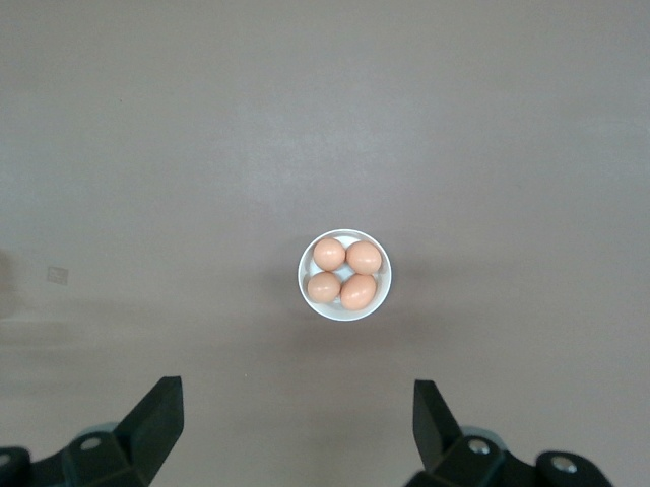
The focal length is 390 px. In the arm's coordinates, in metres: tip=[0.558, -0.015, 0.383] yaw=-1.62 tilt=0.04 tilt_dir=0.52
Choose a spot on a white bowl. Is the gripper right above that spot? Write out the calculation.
White bowl: at (332, 309)
Where the gripper would land: (322, 270)
Gap right in the image ≈ 0.012 m
Gap up in the image ≈ -0.054 m
Image right, in the arm's axes = (cos(yaw), sin(yaw)) = (cos(-1.62), sin(-1.62)) = (-0.049, -0.999)
Image up, in the arm's axes = (-sin(yaw), cos(yaw)) = (0.999, -0.049)
Move = gap right × image right + gap up × image up = 0.012 × (-0.049, -0.999) + (-0.054) × (0.999, -0.049) = (-0.055, -0.009) m
Goal = tip + move = (0.558, -0.015) + (-0.055, -0.009) = (0.503, -0.024) m
Distance to move = √((-0.055)² + (-0.009)²) = 0.056 m
Lined up (within 0.02 m)? 0.056 ≥ 0.02, so no
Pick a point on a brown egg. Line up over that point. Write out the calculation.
Brown egg: at (360, 288)
Where the gripper would land: (322, 270)
Gap right in the image ≈ 0.047 m
Gap up in the image ≈ -0.025 m
Image right, in the arm's axes = (cos(yaw), sin(yaw)) = (cos(-1.62), sin(-1.62)) = (-0.049, -0.999)
Image up, in the arm's axes = (-sin(yaw), cos(yaw)) = (0.999, -0.049)
Move = gap right × image right + gap up × image up = 0.047 × (-0.049, -0.999) + (-0.025) × (0.999, -0.049) = (-0.027, -0.046) m
Goal = tip + move = (0.558, -0.015) + (-0.027, -0.046) = (0.531, -0.061) m
Distance to move = √((-0.027)² + (-0.046)²) = 0.053 m
Lined up to begin with (within 0.02 m)? 0.053 ≥ 0.02, so no
